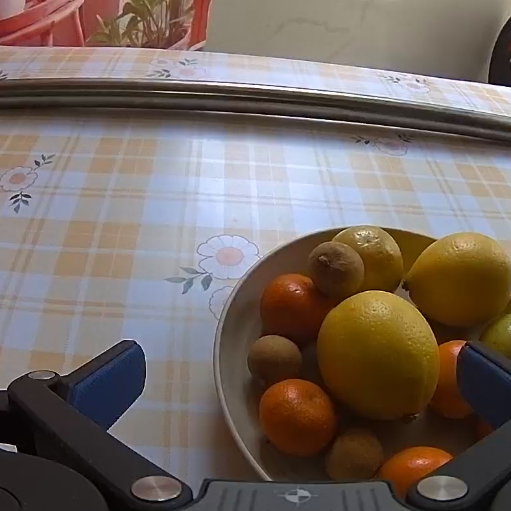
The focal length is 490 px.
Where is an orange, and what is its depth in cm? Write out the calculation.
Pixel: (295, 411)
Edge pixels: (259, 417), (336, 417)
Size in the image = 336 - 259 = 77 px
Physical size ~ 3.3 cm
Depth = focal length * physical size / size in the image = 490 * 3.3 / 77 = 21.0 cm
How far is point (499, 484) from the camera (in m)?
0.06
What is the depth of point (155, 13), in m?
1.01
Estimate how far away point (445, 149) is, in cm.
45.3
